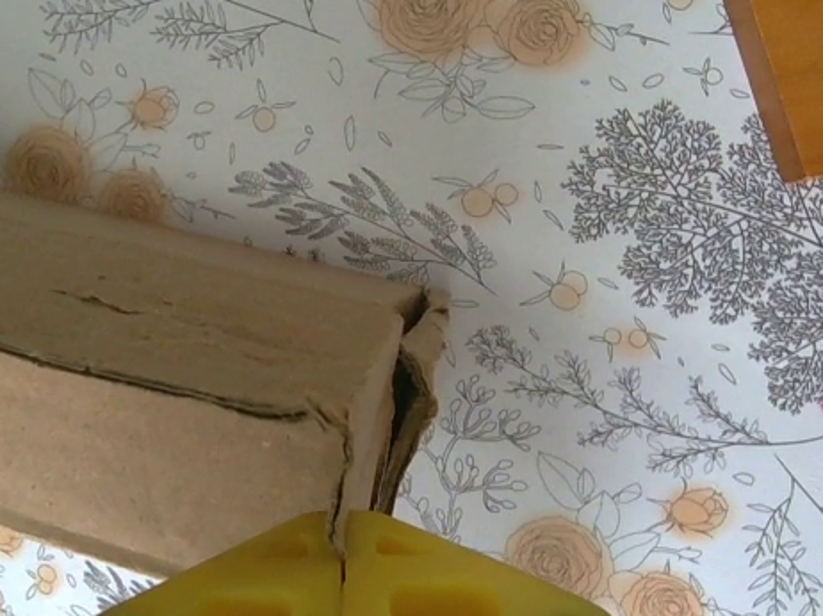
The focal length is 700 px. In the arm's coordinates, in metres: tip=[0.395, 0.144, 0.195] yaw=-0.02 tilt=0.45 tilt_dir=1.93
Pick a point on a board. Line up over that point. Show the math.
Board: pixel (809, 0)
Where the gripper would land: (417, 363)
Error right in the picture ≈ 0.130 m
Error up in the picture ≈ 0.123 m
Picture right, in the arm's axes = (cos(yaw), sin(yaw)) = (cos(-0.02), sin(-0.02)) = (1.000, -0.020)
Picture up, in the arm's axes = (-sin(yaw), cos(yaw)) = (0.020, 1.000)
Move = error right × picture right + error up × picture up = 0.130 × (1.000, -0.020) + 0.123 × (0.020, 1.000) = (0.132, 0.120) m
Target = tip + move = (0.395, 0.144) + (0.132, 0.120) = (0.527, 0.264) m
Distance to move = √(0.132² + 0.120²) = 0.178 m
Lined up before moving (within 0.02 m)? 0.178 ≥ 0.02, so no
